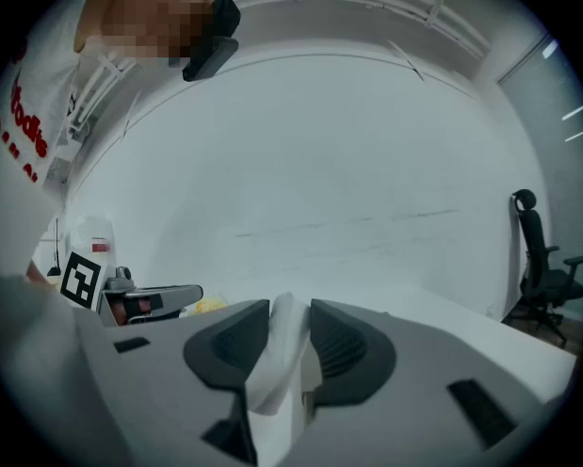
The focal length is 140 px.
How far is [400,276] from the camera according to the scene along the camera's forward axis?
0.438m

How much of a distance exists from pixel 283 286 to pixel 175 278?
19.24 inches

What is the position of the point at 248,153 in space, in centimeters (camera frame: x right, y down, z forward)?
(-16.9, -31.1, 50.0)

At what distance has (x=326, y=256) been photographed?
0.464m

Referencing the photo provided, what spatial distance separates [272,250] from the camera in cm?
48.0

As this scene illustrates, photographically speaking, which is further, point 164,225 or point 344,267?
point 164,225

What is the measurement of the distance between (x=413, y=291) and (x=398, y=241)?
213 millimetres

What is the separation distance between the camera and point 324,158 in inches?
18.63

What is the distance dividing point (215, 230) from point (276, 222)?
0.787 ft

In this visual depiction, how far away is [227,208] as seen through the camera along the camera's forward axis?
19.66 inches

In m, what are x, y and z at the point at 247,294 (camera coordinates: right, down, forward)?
(-0.160, 0.221, 0.484)

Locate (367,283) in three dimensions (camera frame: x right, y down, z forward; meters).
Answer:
(0.265, 0.176, 0.449)

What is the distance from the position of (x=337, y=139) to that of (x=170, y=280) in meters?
0.929

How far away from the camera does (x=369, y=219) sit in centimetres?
45.4

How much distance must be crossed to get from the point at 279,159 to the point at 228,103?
1.530 ft

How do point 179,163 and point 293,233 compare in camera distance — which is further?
point 179,163

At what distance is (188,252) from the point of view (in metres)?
0.510

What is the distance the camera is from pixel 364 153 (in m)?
0.460

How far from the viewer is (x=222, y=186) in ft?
1.655

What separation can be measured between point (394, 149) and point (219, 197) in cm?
71.9
